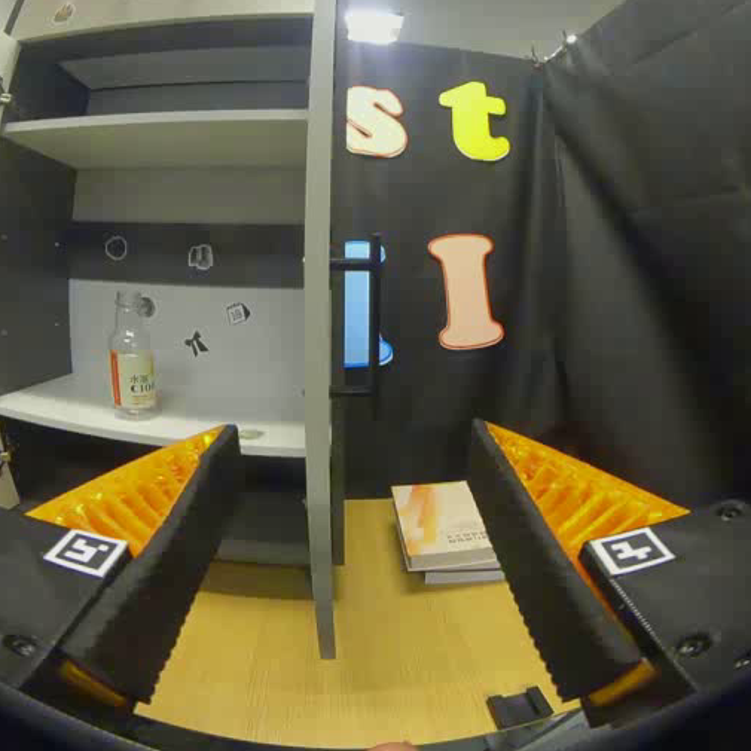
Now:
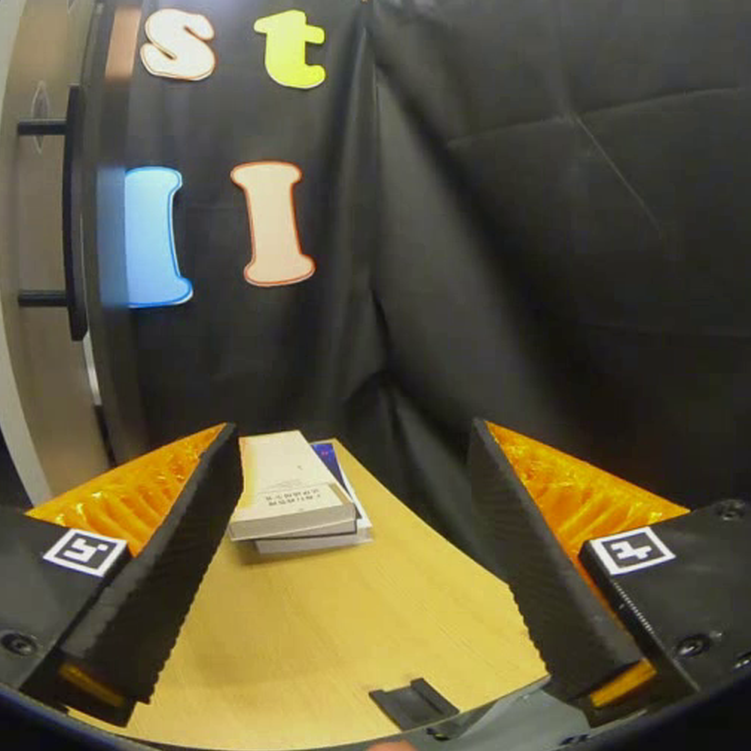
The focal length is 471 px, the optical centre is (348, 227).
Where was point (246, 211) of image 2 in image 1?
[442, 281]
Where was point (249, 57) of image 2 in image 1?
[436, 131]
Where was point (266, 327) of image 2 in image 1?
[457, 388]
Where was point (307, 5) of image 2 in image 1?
[485, 75]
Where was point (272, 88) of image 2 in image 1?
[462, 161]
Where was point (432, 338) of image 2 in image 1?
[609, 399]
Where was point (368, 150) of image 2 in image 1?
[552, 221]
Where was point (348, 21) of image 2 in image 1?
[525, 90]
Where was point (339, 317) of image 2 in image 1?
[523, 378]
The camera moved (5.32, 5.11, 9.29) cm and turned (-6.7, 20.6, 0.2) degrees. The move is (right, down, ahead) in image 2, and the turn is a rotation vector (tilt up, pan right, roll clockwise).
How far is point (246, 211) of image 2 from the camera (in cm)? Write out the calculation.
Match in image 1: (442, 281)
Lens distortion: too large to triangulate
Depth ≈ 104.1 cm
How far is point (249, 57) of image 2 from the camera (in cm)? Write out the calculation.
Match in image 1: (436, 131)
Lens distortion: too large to triangulate
Depth ≈ 112.9 cm
